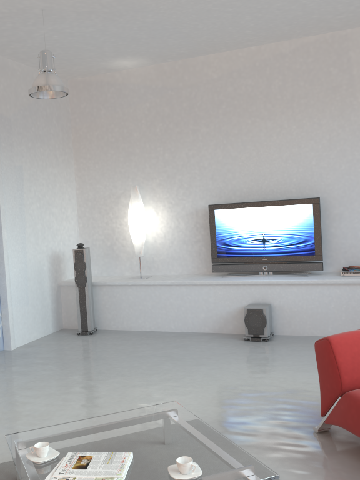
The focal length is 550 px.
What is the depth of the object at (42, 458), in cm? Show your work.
Endpoints: (26, 453), (59, 453)
Physical span ≈ 17.3 cm
Apparent span = 59 - 26 = 33 px
Distance from the camera = focal length × physical span / apparent span = 550 × 17.3 / 33 = 288.3 cm
